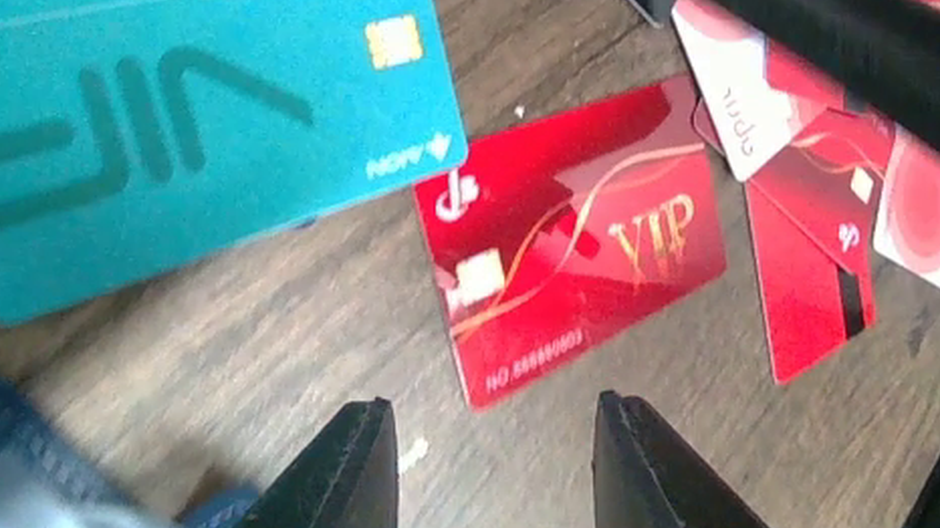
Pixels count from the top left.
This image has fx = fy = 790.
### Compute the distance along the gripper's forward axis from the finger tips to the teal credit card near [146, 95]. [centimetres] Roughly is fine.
Roughly 4 cm ahead of the tips.

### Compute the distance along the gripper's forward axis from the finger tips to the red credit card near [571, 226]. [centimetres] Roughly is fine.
Roughly 8 cm ahead of the tips.

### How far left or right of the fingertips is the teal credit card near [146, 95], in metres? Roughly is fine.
Approximately 0.05 m to the left.

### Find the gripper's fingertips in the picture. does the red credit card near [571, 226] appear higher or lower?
In the picture, the red credit card near [571, 226] appears higher than the gripper's fingertips.

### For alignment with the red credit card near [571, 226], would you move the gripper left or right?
Confirmed: right.

